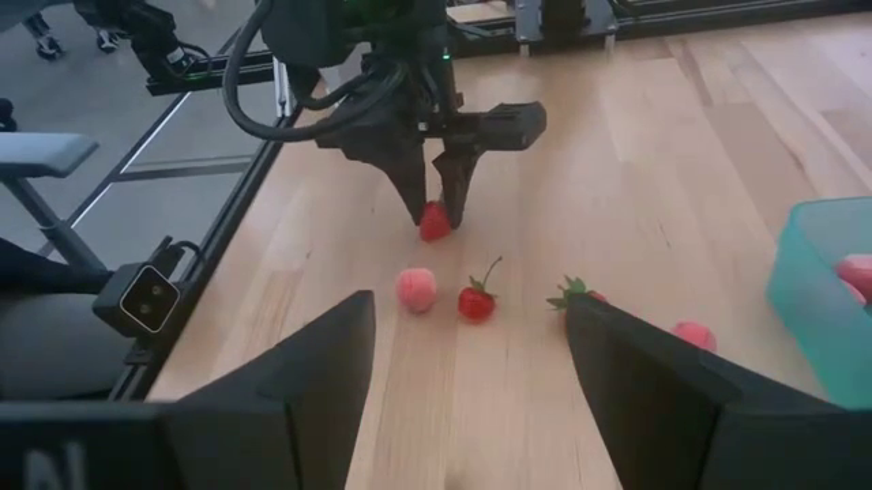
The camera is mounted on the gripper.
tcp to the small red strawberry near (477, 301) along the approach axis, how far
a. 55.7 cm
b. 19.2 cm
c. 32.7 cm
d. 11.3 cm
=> b. 19.2 cm
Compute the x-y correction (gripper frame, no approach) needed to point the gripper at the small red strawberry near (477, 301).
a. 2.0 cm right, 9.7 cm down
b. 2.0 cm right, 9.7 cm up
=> a. 2.0 cm right, 9.7 cm down
